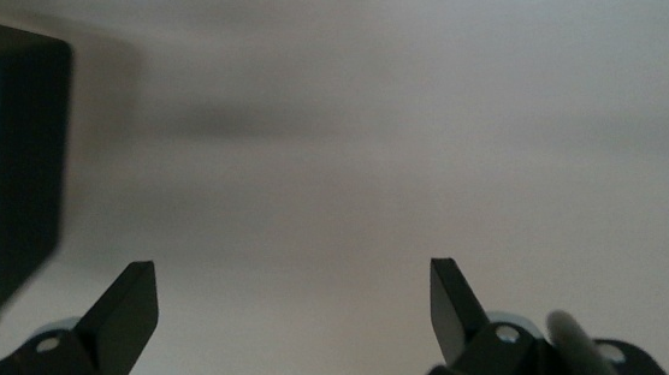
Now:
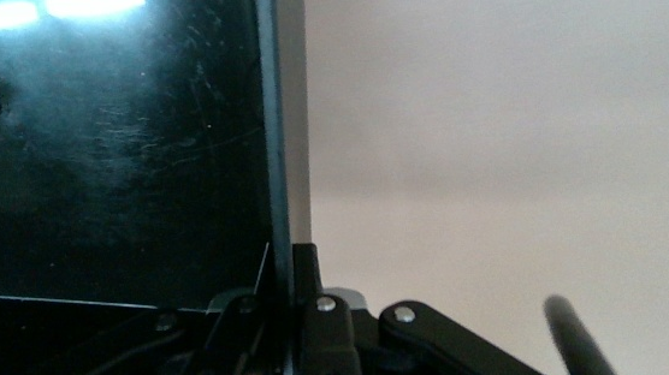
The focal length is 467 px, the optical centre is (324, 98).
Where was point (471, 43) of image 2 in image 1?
[443, 73]
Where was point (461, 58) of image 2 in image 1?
[433, 84]
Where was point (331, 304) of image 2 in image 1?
on the gripper
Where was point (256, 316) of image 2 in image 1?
on the gripper
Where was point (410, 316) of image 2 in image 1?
on the gripper
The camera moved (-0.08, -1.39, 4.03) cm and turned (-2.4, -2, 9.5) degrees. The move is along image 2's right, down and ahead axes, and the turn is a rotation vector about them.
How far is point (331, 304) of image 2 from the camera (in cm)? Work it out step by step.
Same point in image 1: it moves with the camera, so can't triangulate
Depth ≈ 11.7 cm
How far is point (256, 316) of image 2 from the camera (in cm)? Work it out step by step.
Same point in image 1: it moves with the camera, so can't triangulate
Depth ≈ 11.3 cm
